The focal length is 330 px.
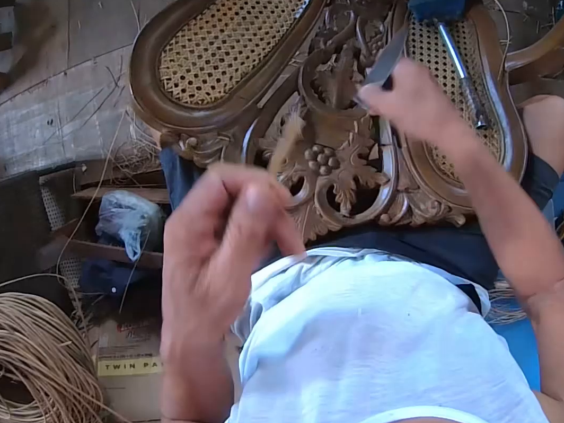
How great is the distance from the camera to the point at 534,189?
385mm

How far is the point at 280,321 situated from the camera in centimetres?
35.6

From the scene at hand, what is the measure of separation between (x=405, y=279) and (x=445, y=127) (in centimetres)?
16.8

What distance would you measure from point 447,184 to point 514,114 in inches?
6.37

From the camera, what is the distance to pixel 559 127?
1.174 ft

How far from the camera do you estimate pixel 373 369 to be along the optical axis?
0.225 metres

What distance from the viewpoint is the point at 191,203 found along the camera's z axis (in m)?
0.187

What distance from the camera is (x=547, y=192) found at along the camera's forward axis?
0.385m

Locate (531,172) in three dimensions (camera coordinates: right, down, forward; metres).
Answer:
(0.372, -0.057, 0.382)

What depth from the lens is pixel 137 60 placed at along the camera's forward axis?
0.368 m

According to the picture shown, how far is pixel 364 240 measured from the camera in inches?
16.51

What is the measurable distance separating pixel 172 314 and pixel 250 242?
0.247 ft

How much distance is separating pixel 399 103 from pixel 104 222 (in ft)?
2.465

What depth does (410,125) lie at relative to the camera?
0.311 meters

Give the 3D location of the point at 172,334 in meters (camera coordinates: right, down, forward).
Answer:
(-0.079, 0.087, 0.212)

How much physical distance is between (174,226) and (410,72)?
11.06 inches

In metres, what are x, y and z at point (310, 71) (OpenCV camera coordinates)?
(0.039, -0.208, 0.454)
